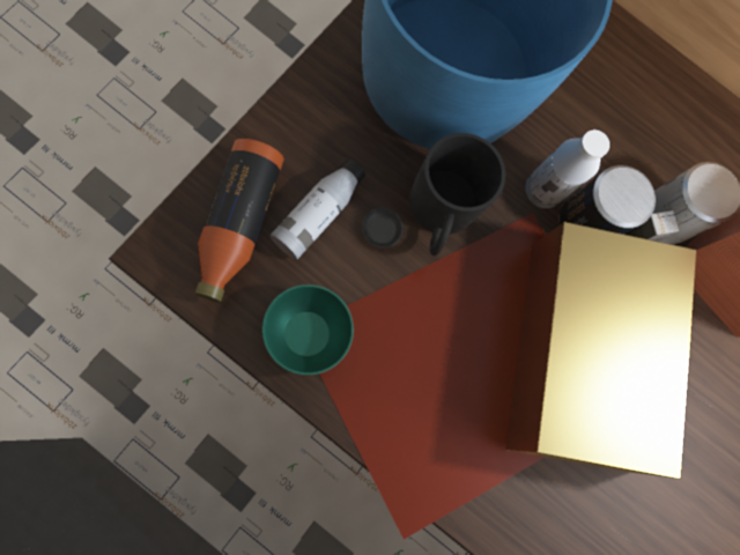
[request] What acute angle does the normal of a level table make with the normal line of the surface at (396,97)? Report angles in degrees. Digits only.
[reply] 86
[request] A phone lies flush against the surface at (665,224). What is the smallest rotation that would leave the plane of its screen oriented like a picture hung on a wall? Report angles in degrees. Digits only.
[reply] 90
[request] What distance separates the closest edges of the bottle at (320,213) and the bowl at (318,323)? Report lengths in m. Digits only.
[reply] 0.04
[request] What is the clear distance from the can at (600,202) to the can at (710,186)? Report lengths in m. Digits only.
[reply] 0.03
